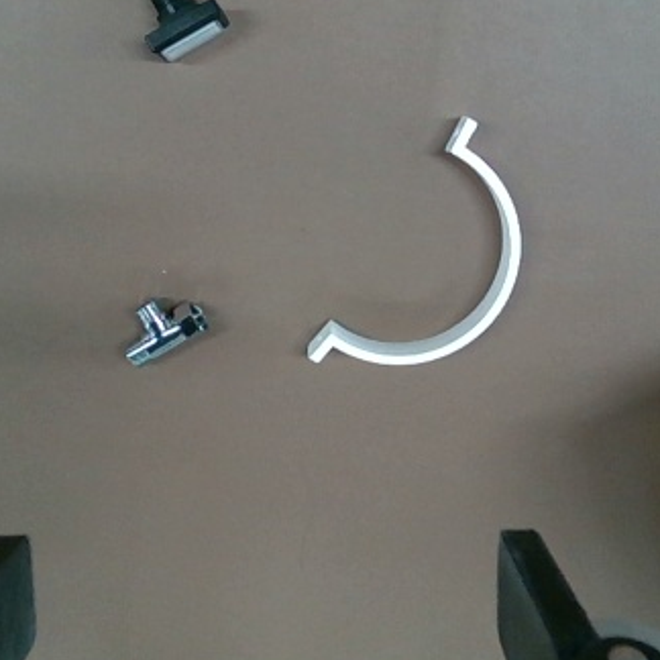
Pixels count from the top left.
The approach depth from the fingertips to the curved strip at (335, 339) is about 14.9 inches.
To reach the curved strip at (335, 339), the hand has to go right.
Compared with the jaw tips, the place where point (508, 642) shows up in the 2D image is lower.
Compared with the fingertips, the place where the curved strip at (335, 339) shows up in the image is higher.
